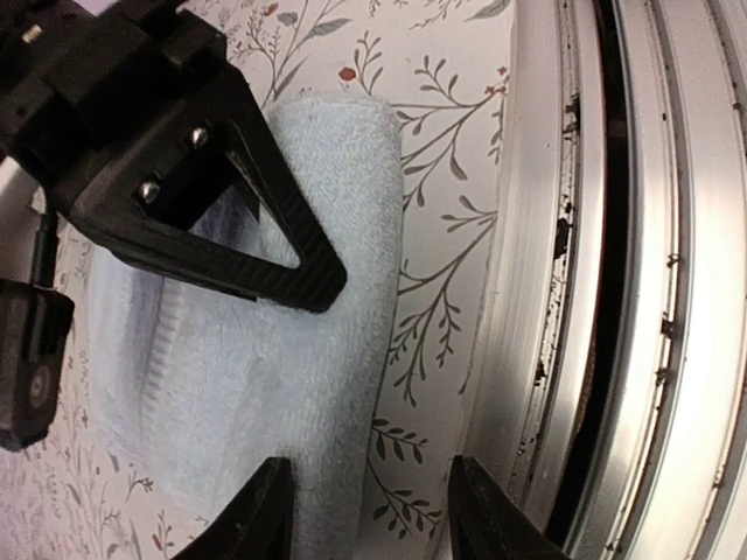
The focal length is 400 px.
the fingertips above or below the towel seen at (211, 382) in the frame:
below
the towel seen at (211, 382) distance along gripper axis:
55 mm
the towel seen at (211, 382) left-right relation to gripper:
left
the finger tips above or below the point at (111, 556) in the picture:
above
